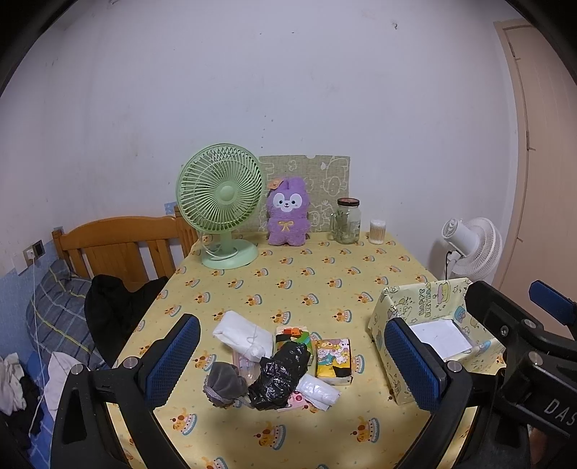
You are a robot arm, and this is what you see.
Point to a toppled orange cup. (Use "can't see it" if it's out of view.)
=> can't see it
Estimate how far from the lens the cotton swab cup is. (Use "can't see it" if it's out of view.)
=> 69.0 centimeters
Where in the image do you see a green desk fan, and how far from the camera (in cm)? (Use "can't see it" if it's out of view.)
=> 220,206, 46.5 centimeters
Do you see a colourful pack anywhere?
=> yes
